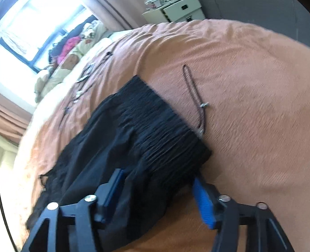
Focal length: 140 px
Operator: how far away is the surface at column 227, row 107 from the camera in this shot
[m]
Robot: Depth: 0.155 m.
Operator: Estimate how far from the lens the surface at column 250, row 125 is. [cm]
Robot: Roughly 13.0 cm.
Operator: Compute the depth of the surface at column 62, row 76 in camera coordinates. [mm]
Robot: The depth is 1080 mm.
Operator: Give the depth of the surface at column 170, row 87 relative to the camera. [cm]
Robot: Looks like 22.3 cm.
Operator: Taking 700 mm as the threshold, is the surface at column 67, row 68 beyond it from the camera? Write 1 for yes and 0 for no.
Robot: 1
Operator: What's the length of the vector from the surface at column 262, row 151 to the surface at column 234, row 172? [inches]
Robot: It's about 1.4 in.
